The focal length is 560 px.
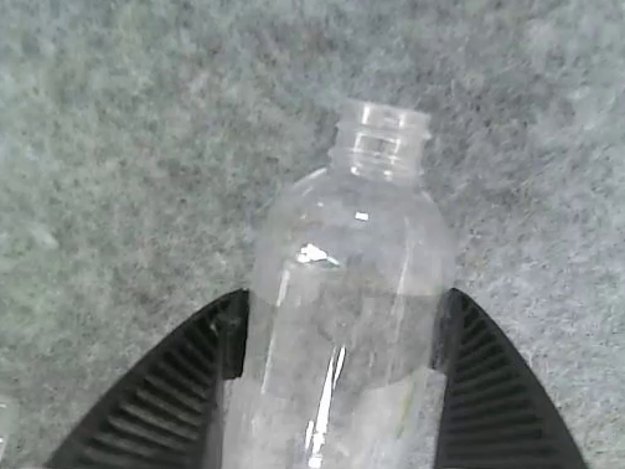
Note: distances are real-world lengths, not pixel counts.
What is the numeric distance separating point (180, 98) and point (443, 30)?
0.07 m

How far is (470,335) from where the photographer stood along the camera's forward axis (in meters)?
0.12

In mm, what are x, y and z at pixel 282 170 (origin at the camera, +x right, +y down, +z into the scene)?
(-8, -16, 142)

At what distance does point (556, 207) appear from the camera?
0.514ft

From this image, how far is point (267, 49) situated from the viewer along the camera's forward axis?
0.438 ft

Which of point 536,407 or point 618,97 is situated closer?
point 536,407

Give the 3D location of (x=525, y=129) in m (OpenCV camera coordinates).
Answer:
(0.057, -0.028, 0.149)

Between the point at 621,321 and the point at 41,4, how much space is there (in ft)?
0.59

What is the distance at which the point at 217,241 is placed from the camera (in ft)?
0.48

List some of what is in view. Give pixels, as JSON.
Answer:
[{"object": "clear open-necked bottle", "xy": [344, 232]}]

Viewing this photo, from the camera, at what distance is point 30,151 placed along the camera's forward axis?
13.3 cm

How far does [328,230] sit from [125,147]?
0.05 meters

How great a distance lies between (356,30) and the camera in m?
0.14

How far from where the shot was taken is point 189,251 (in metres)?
0.15

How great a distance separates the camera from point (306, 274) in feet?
0.45

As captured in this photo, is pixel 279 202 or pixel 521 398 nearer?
pixel 521 398
